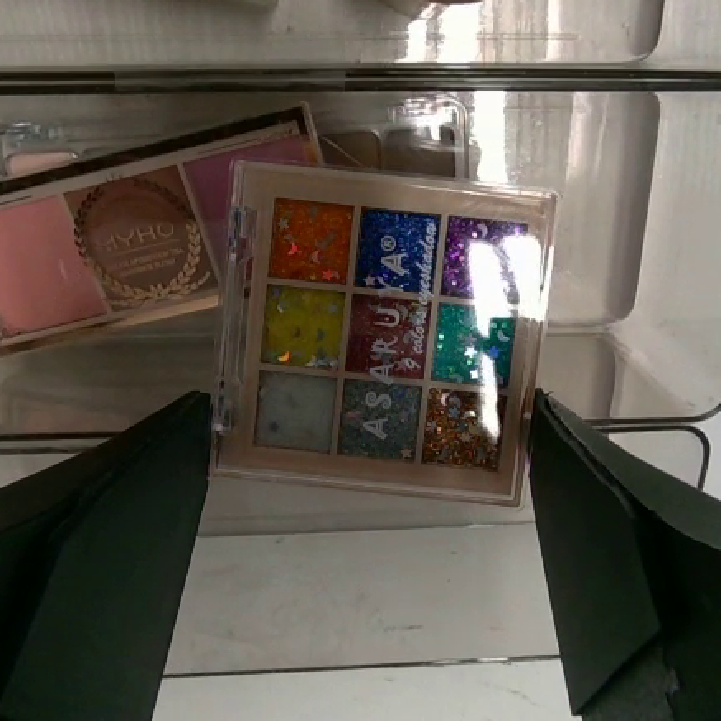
### Cutting a strip off one side of this photo to lose the pink palette at (68, 251) but keep the glitter palette at (385, 334), which side should I cut, right or left?
Left.

### Filling the blank in 'the glitter palette at (385, 334) is to the ___ of the pink palette at (68, 251)', which word makes it false, right or left?
Left.

